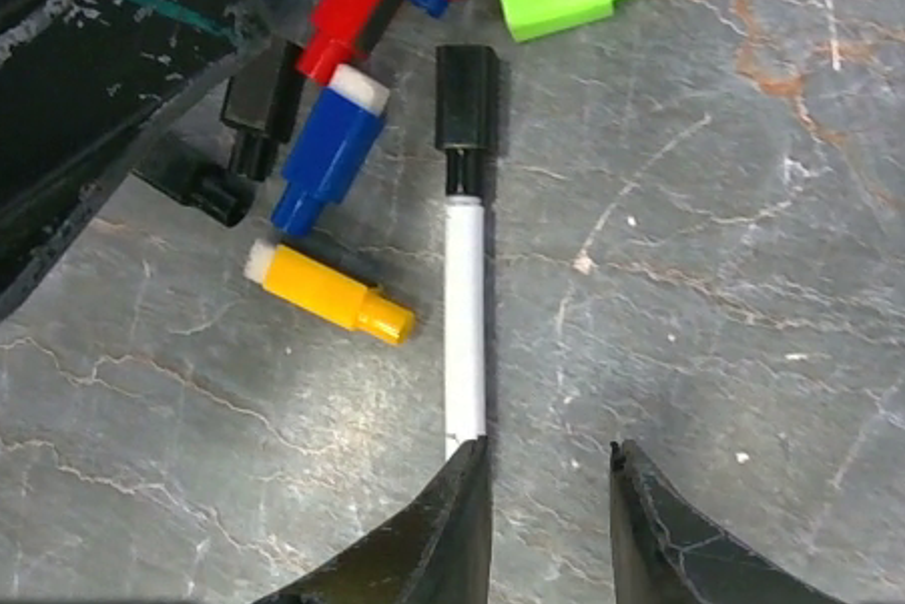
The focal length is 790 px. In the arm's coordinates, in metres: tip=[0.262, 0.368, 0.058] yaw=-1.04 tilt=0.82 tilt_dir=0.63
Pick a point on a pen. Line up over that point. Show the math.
Pen: at (466, 326)
Spot straight below the gripper: (571, 433)
Gap right in the picture ≈ -0.024 m
Gap up in the picture ≈ 0.027 m
Picture right, in the arm's axes = (cos(yaw), sin(yaw)) = (cos(-1.04), sin(-1.04)) = (0.506, -0.862)
Picture up, in the arm's axes = (-sin(yaw), cos(yaw)) = (0.862, 0.506)
Move = gap right × picture right + gap up × picture up = -0.024 × (0.506, -0.862) + 0.027 × (0.862, 0.506) = (0.011, 0.034) m
Goal = tip + move = (0.262, 0.368) + (0.011, 0.034) = (0.273, 0.402) m
Length of the move = √(0.011² + 0.034²) = 0.036 m
Lined up to begin with (within 0.02 m)? 0.036 ≥ 0.02, so no
